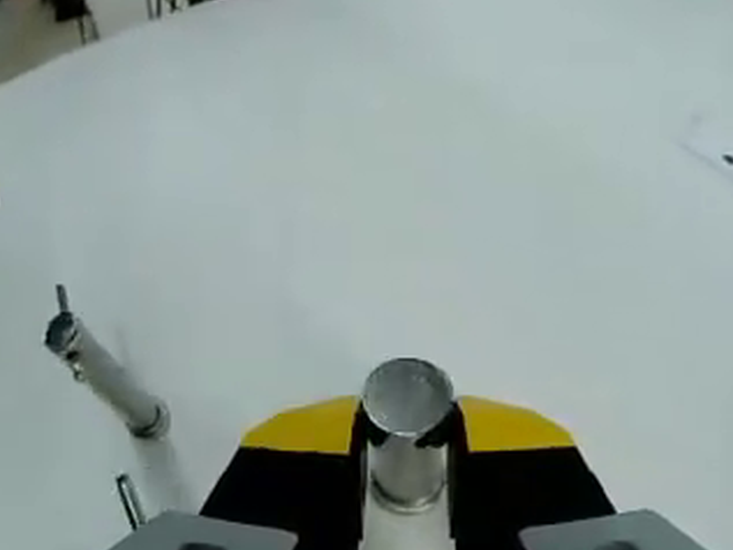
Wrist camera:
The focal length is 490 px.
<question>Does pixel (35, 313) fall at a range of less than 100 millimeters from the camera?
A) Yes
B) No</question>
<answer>B) No</answer>
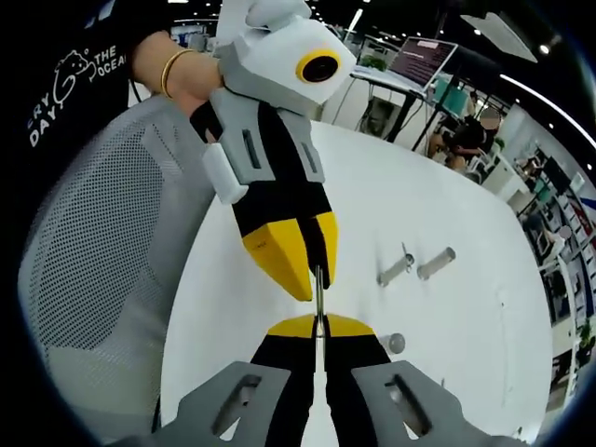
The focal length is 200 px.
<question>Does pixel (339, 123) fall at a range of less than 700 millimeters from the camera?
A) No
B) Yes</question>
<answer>A) No</answer>
